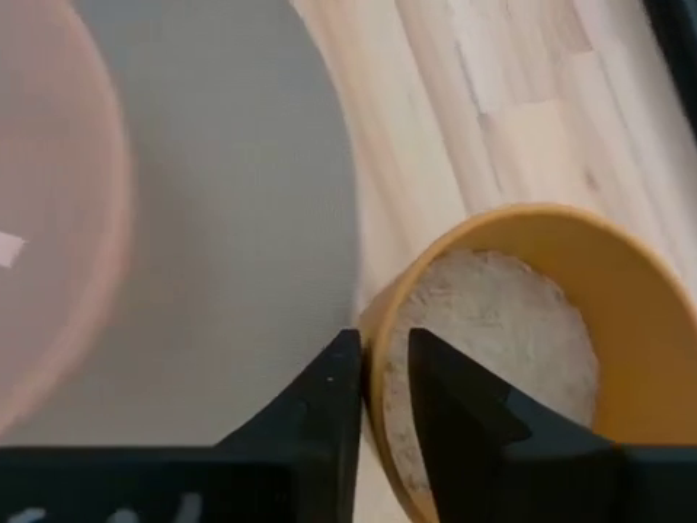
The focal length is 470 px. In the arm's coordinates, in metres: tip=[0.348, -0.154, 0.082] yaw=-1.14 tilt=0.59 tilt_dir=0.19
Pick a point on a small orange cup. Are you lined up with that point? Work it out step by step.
Small orange cup: pixel (552, 350)
Where the gripper would land: (390, 344)
Error right in the picture ≈ 0.047 m
Error up in the picture ≈ -0.001 m
Picture right, in the arm's axes = (cos(yaw), sin(yaw)) = (cos(-1.14), sin(-1.14)) = (0.418, -0.909)
Picture up, in the arm's axes = (-sin(yaw), cos(yaw)) = (0.909, 0.418)
Move = error right × picture right + error up × picture up = 0.047 × (0.418, -0.909) + (-0.001) × (0.909, 0.418) = (0.019, -0.043) m
New position = tip + move = (0.348, -0.154) + (0.019, -0.043) = (0.367, -0.197) m
Length of the move = √(0.019² + (-0.043)²) = 0.047 m
Lined up (within 0.02 m)? 0.047 ≥ 0.02, so no
